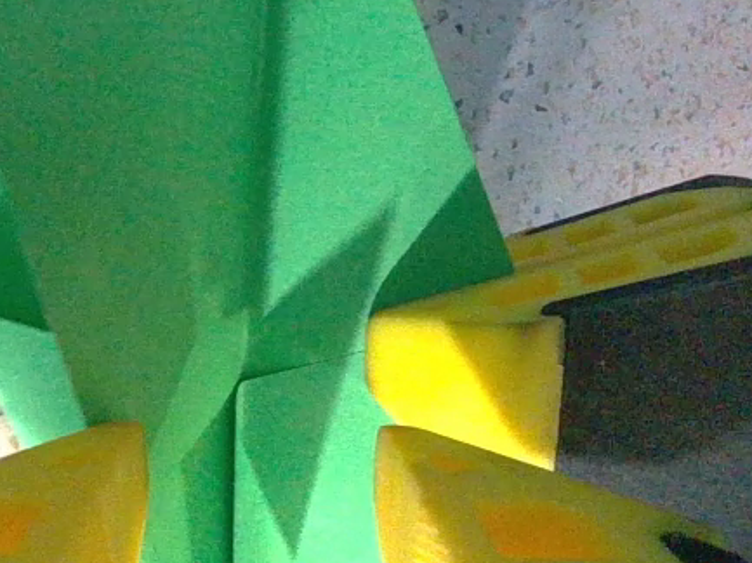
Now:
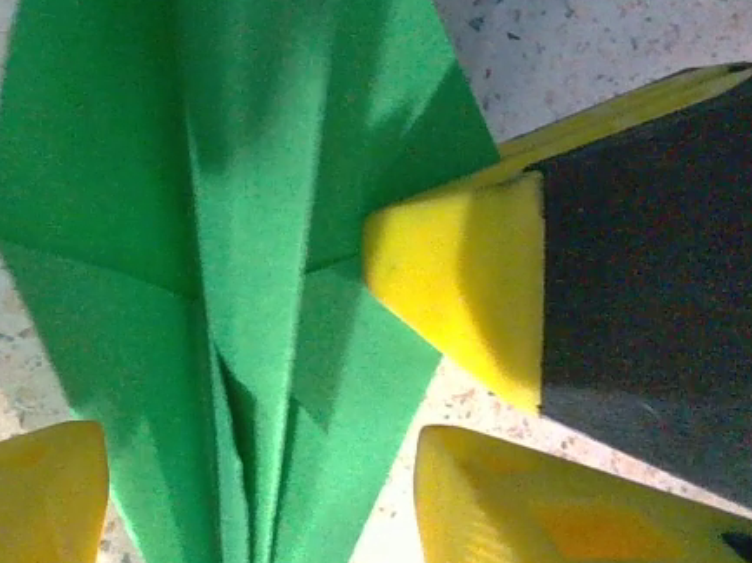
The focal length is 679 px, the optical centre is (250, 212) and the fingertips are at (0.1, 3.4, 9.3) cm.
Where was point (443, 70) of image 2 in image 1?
[461, 172]
